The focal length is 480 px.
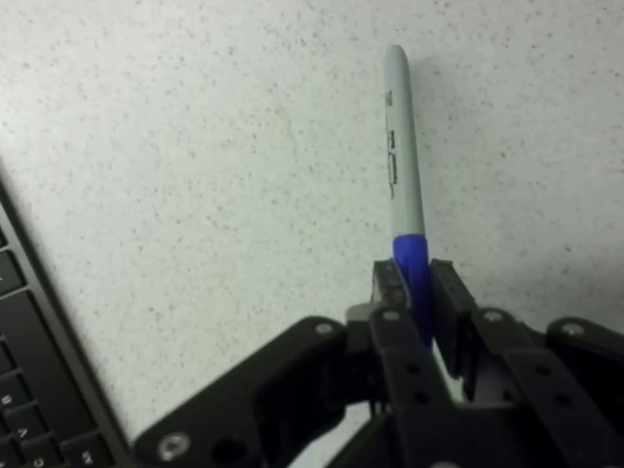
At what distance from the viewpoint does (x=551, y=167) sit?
21.9cm

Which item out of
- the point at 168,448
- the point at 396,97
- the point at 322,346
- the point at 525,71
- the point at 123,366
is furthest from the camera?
the point at 123,366

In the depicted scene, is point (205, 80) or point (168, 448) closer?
point (168, 448)

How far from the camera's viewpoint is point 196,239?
0.790ft

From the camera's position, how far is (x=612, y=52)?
0.209 m

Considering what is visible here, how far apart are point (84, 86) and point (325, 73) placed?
0.117 metres

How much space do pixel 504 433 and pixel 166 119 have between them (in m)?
0.202

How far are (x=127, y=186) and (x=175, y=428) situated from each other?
17.6cm

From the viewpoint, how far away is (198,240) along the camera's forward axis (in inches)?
9.48

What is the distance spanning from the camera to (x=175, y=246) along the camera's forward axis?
0.796 feet

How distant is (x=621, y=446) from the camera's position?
7.4 centimetres

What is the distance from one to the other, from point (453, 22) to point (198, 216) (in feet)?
0.492

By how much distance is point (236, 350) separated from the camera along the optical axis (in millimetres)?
248

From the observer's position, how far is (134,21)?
8.94 inches

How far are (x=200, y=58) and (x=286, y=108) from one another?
0.047m

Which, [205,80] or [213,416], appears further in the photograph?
[205,80]

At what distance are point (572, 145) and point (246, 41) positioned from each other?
159 millimetres

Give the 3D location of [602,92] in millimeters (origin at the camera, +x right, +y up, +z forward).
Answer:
(131, 64, 212)

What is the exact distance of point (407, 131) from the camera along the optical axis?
0.603 ft

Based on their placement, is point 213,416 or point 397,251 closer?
point 213,416

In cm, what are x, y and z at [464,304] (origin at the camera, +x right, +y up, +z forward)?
(4.4, -2.0, 13.6)

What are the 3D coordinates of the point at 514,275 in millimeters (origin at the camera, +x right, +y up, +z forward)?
(98, -20, 228)

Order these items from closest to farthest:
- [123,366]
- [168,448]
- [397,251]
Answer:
1. [168,448]
2. [397,251]
3. [123,366]
